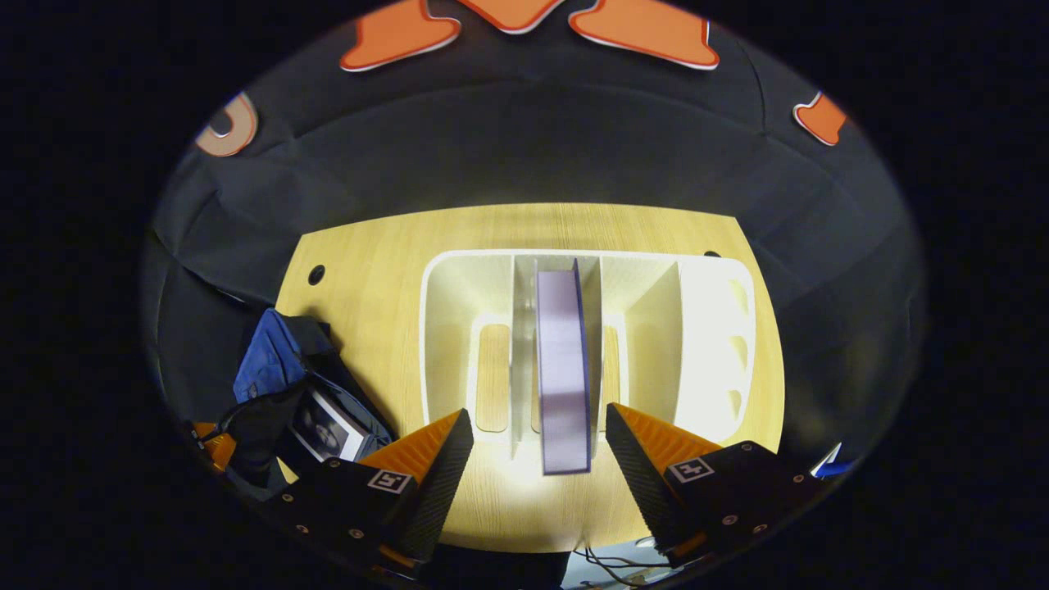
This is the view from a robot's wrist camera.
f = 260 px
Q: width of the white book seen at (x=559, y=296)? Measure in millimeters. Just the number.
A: 28
